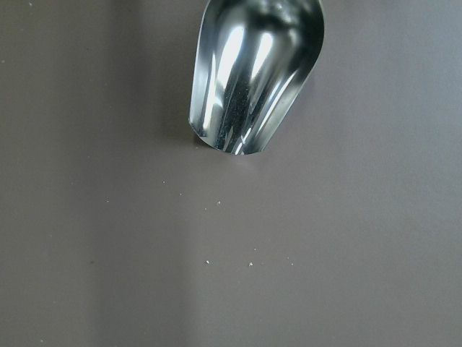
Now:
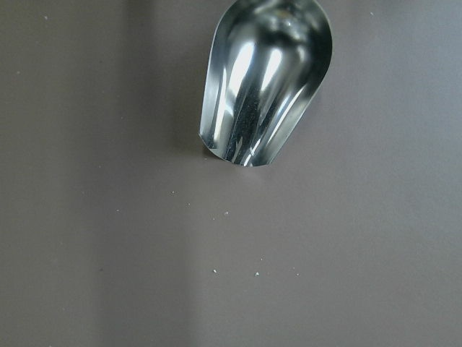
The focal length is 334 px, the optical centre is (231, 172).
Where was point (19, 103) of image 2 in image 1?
[4, 93]
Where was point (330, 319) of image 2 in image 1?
[326, 309]
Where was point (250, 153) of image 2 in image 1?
[242, 141]
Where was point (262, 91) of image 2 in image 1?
[253, 77]
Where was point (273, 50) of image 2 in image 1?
[264, 34]
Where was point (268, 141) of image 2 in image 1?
[260, 128]
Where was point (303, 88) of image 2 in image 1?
[295, 73]
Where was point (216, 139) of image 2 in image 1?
[206, 127]
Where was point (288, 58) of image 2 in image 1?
[279, 42]
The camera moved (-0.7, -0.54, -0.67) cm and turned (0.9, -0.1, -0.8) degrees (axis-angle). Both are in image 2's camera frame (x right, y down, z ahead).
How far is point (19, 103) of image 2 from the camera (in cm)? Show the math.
Match in image 1: (4, 93)
Lens distortion: small
Corrected for the turn = (4, 93) rotated by (-0.9, 0.1, 0.8) degrees = (7, 95)
Shift in x = 7 - 19 = -12 px
Pixels from centre = 7 - 231 = -224 px
Depth = (focal length · move right - pixels from centre · move ahead) / shift = (334 · (-0.7) - (-224) · (-0.67)) / (-12) = (-233.8 - 150.08) / (-12) = -383.88 / (-12) = 32.0 cm
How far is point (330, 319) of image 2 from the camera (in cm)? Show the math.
Match in image 1: (326, 309)
Lens distortion: small
Corrected for the turn = (326, 309) rotated by (-0.9, 0.1, 0.8) degrees = (325, 317)
Shift in x = 325 - 330 = -5 px, too small to triangulate
Estimated depth ≈ 31.5 cm
